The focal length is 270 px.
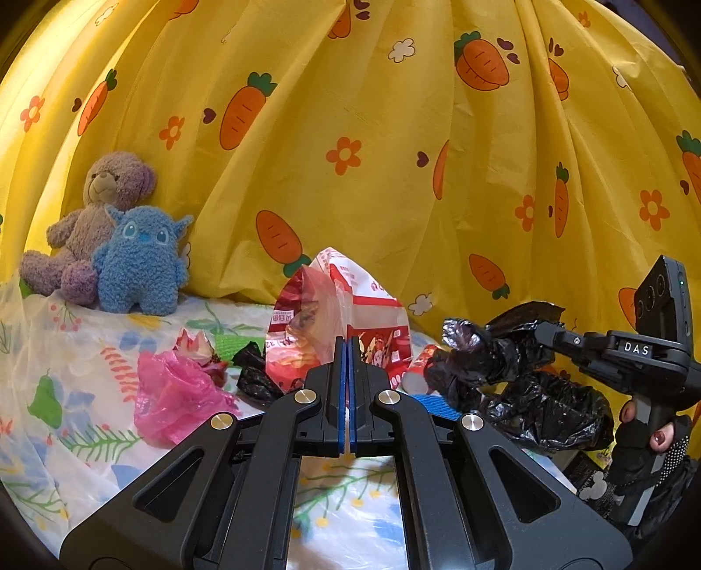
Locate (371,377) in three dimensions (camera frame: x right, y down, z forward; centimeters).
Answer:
(0.9, 3.7, 9.6)

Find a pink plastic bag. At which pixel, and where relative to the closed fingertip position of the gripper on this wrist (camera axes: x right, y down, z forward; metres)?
(175, 394), offset (-0.145, 0.063, 0.046)

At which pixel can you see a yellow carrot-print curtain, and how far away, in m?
(394, 153), 0.468 m

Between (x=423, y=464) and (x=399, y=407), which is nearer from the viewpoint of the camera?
(x=423, y=464)

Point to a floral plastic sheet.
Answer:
(65, 394)

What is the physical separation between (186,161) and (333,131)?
0.314 meters

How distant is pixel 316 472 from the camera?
0.742ft

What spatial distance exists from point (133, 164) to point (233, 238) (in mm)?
321

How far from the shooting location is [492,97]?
1.530 ft

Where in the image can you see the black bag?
(517, 376)

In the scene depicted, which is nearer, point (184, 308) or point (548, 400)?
point (548, 400)

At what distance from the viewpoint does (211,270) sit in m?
0.461

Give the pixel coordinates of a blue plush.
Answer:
(140, 262)

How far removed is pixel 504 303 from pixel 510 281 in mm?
84

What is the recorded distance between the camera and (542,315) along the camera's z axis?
0.587ft

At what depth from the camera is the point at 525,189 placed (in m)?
0.494

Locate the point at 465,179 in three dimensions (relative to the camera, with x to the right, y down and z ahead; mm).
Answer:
(301, -252, 596)

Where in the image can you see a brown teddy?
(96, 219)

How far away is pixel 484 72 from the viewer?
0.451 m

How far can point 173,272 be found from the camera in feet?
1.386

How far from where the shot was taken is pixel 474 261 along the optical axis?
0.675 m

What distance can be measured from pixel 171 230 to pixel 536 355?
57.1cm

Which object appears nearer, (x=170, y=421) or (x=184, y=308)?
(x=170, y=421)
